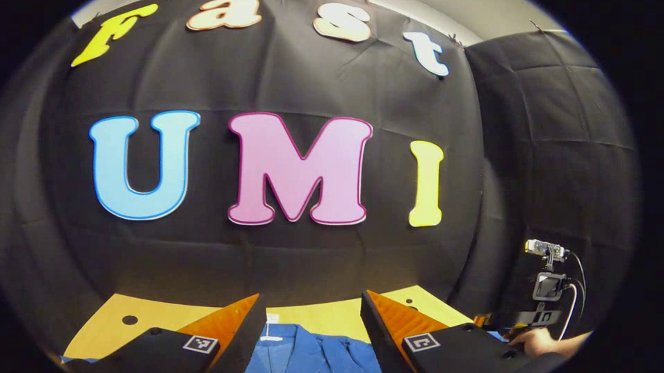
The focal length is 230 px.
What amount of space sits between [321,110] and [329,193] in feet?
0.882

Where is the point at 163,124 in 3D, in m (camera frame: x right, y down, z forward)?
(-0.437, -0.199, 0.446)

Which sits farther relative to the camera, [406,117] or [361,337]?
[406,117]

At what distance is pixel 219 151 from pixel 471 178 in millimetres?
974

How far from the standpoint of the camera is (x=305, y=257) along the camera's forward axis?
0.622m

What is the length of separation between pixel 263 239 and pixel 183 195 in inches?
10.18

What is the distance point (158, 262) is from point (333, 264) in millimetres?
540

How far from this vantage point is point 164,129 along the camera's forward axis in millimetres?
449

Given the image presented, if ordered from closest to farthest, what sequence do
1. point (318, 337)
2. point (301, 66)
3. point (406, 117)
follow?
1. point (318, 337)
2. point (301, 66)
3. point (406, 117)

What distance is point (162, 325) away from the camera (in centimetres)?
37.2

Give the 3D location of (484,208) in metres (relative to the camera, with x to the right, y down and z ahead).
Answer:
(0.712, 0.100, 0.857)

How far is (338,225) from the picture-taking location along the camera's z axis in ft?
2.109

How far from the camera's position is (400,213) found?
71.3 centimetres

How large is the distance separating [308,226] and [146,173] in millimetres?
487

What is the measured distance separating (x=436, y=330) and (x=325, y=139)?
0.577 m

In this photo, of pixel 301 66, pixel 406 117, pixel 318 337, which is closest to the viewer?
pixel 318 337

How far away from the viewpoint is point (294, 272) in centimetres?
61.5

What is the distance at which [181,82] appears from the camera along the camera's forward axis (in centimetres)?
45.7

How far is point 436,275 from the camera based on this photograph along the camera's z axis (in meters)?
0.819

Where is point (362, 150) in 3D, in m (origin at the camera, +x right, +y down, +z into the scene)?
(0.091, -0.121, 0.645)

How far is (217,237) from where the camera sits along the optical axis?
1.750ft

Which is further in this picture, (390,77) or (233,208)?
(390,77)

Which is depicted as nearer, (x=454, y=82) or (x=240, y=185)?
(x=240, y=185)
